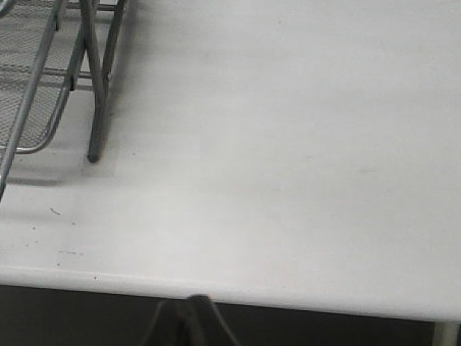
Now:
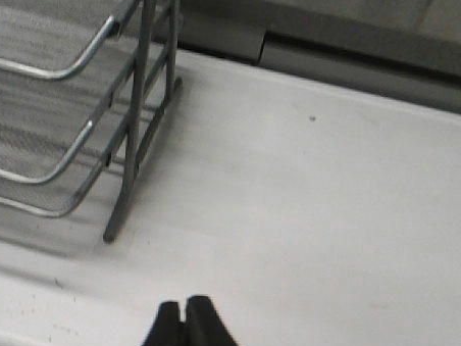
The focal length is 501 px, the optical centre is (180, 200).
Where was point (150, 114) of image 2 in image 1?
[109, 14]
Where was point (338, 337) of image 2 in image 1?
[327, 211]
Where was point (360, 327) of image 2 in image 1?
[348, 197]
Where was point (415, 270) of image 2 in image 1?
[400, 129]
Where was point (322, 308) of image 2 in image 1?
[310, 186]
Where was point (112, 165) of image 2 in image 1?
[80, 82]
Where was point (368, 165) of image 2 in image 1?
[347, 23]
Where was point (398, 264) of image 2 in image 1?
[383, 126]
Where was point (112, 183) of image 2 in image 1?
[86, 98]
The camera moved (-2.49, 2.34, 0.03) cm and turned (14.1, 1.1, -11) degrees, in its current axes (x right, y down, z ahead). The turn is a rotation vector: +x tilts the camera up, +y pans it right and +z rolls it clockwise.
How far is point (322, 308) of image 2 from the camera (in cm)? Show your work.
In image 1: (310, 186)
Lens distortion: small
Corrected for the turn = (310, 186) rotated by (-14.1, -1.1, 11) degrees = (292, 335)
Parallax in x = 292 − 322 = -30 px
Pixels from centre = 292 − 180 = 112 px
Depth = (focal length × move right − pixels from centre × move ahead) / parallax = (501 × (-2.49) − 112 × 0.03) / (-30) = (-1247.49 − 3.36) / (-30) = -1250.85 / (-30) = 41.7 cm
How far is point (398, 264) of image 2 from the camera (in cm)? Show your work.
In image 1: (383, 126)
Lens distortion: small
Corrected for the turn = (383, 126) rotated by (-14.1, -1.1, 11) degrees = (371, 288)
Parallax in x = 371 − 398 = -27 px
Pixels from centre = 371 − 180 = 191 px
Depth = (focal length × move right − pixels from centre × move ahead) / parallax = (501 × (-2.49) − 191 × 0.03) / (-27) = (-1247.49 − 5.73) / (-27) = -1253.22 / (-27) = 46.4 cm
